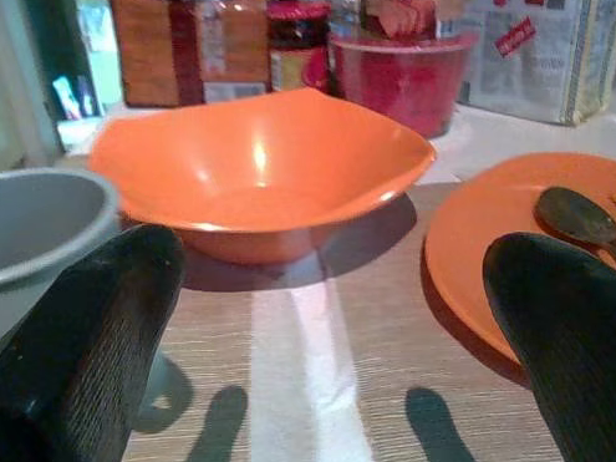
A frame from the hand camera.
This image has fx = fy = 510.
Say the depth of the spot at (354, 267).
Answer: 284 millimeters.
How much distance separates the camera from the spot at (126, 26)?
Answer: 497 millimeters.
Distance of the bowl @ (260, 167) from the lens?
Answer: 354 millimeters.
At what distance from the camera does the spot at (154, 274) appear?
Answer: 88 millimeters.
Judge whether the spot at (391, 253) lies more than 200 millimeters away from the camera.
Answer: Yes.
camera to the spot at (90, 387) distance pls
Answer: 64 millimeters.
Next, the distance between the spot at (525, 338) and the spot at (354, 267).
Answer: 194 millimeters.
